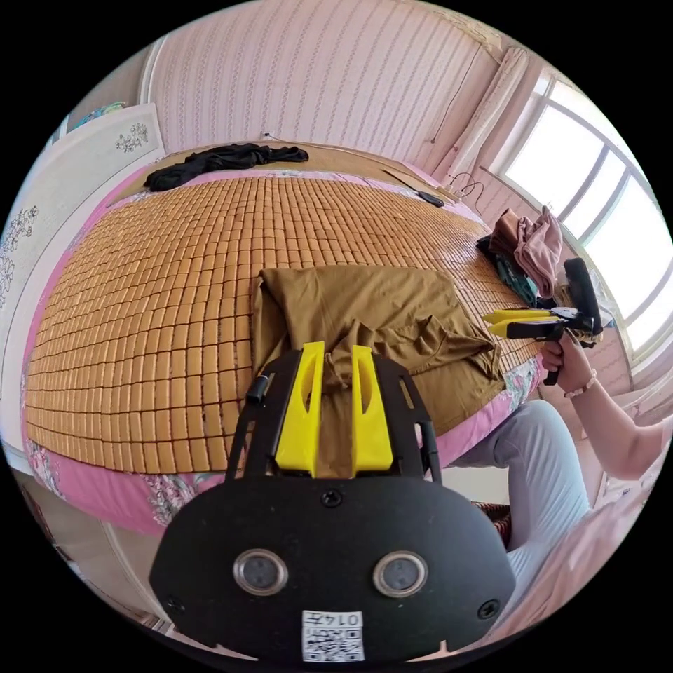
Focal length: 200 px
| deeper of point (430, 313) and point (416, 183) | Point (416, 183) |
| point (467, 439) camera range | 302mm |
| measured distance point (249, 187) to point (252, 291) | 507mm |
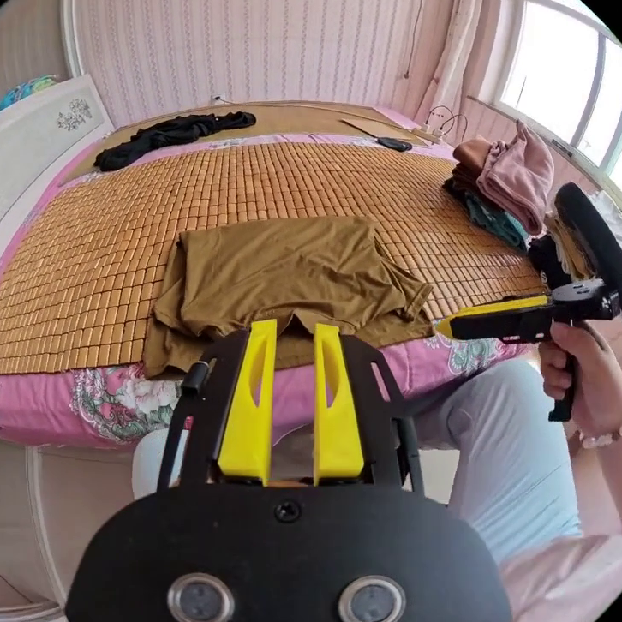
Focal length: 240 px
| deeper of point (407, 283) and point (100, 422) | Point (407, 283) |
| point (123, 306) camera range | 391mm |
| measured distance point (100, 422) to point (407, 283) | 640mm |
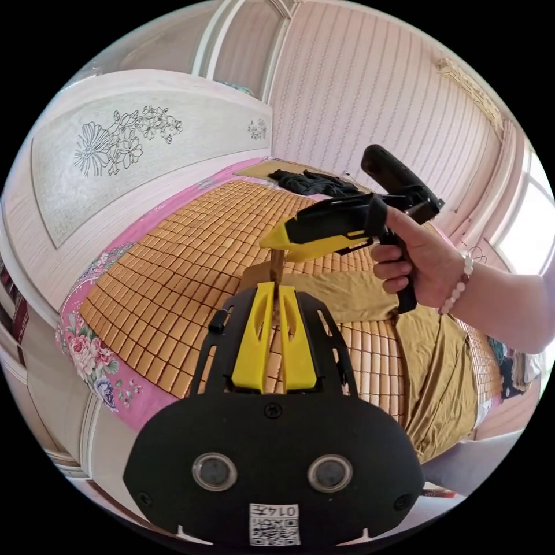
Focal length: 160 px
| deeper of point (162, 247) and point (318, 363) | Point (162, 247) |
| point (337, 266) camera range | 465mm |
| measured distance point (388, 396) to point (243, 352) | 359mm |
